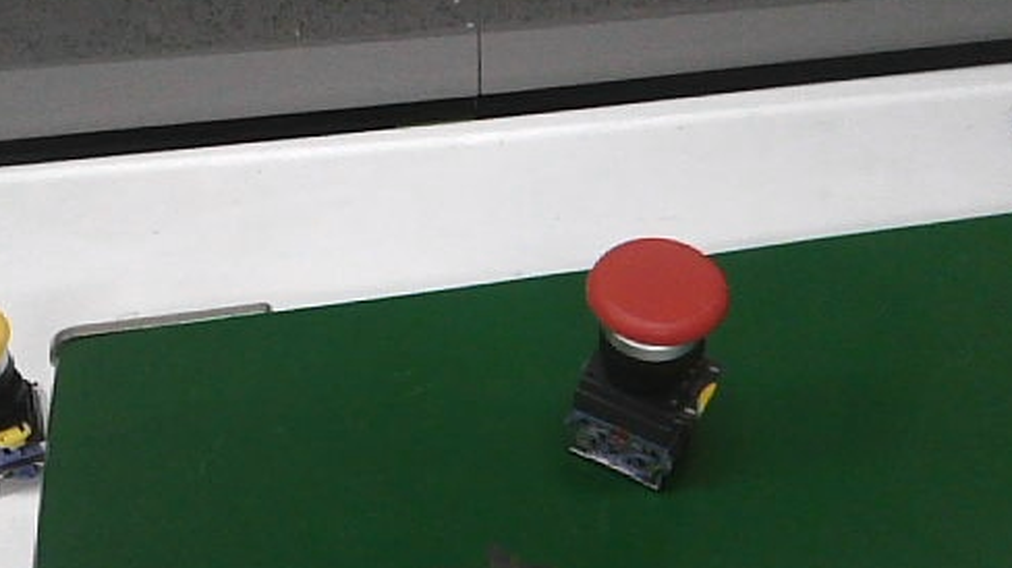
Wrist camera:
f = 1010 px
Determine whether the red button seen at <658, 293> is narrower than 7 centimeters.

Yes.

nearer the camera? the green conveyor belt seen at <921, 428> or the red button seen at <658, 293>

The green conveyor belt seen at <921, 428> and the red button seen at <658, 293> differ in depth, and the closer of them is the red button.

